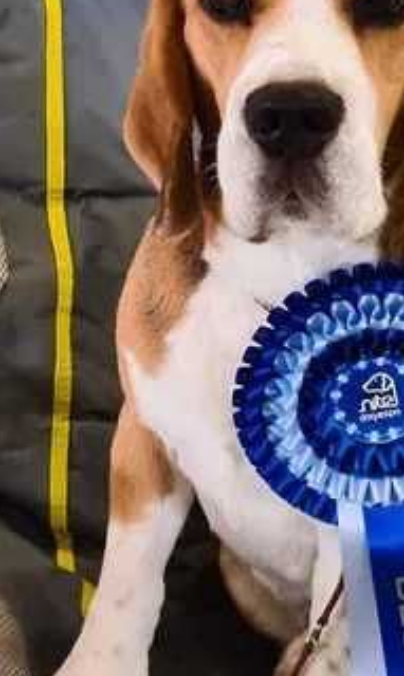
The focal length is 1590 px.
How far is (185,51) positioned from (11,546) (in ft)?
1.21

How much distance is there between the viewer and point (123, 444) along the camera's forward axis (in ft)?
3.52

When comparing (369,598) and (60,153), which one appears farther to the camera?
(60,153)

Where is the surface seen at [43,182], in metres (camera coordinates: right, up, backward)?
(-0.11, 0.11, -1.11)

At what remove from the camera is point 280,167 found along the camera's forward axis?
0.85 metres

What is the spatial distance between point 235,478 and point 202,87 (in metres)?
0.24

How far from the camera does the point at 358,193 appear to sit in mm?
871

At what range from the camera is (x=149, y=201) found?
1.09 m

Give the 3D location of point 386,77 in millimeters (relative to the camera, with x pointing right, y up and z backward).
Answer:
(103, 146, -878)

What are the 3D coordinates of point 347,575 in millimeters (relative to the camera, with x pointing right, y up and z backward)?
(78, -127, -851)

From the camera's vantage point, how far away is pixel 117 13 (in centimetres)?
107

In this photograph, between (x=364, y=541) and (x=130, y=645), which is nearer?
(x=364, y=541)

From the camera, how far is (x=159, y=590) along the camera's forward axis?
104 centimetres

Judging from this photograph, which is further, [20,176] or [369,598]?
[20,176]

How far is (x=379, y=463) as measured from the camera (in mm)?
849

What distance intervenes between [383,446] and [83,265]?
344 mm

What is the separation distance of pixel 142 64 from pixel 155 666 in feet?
1.27

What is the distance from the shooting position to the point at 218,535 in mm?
1044

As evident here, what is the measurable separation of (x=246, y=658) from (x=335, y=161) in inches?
14.9

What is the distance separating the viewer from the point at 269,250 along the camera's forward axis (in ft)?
3.08

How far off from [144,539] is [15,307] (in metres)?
0.19
